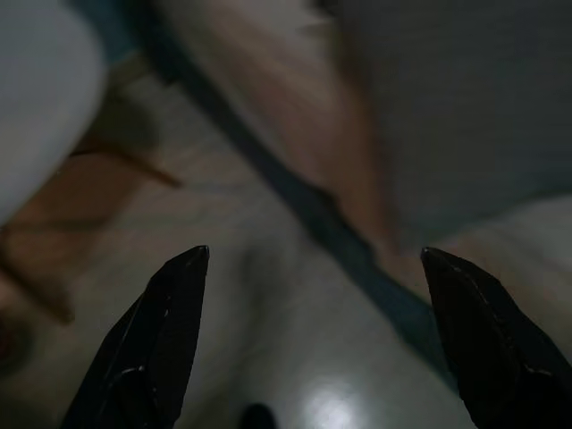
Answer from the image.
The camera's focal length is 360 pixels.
[request] Is the point at (254, 171) at less than 0.3 metres from the camera? Answer yes or no.
[reply] no
[request] Can you see whether the point at (340, 407) or the point at (391, 34) is farther from the camera?
[reply] The point at (340, 407) is further.
[request] Guess how far the point at (190, 282) is from the lens. I need it in metres.
[reply] Close to 0.092 metres.
[request] How far into the scene is the point at (172, 206), counting from the camera? I need it in metres.
[reply] It's 0.832 metres away.
[request] What's the z-distance of the point at (117, 238) from the camera? I need it in metres.
[reply] The point at (117, 238) sits about 0.824 metres away.
[request] Estimate the distance that separates the point at (340, 407) and the point at (254, 171). I need it in metres.
[reply] Roughly 0.503 metres in a straight line.
